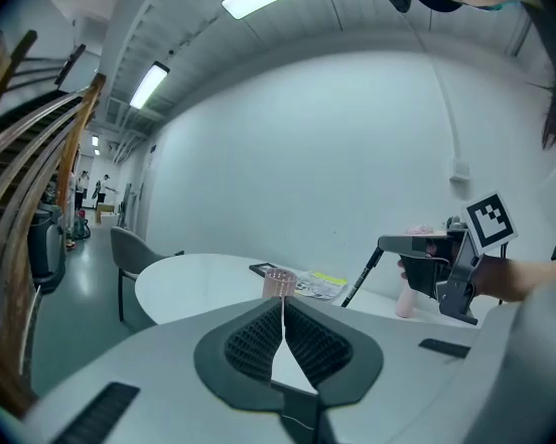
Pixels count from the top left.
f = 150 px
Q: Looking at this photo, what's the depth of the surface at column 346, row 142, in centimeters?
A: 67.8 centimeters
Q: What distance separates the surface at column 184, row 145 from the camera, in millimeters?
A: 1511 millimeters
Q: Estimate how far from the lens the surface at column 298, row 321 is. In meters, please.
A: 0.084 meters
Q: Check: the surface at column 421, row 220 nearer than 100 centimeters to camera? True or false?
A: true
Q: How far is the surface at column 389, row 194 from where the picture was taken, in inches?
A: 22.7 inches
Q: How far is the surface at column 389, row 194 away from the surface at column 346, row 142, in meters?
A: 0.333 meters
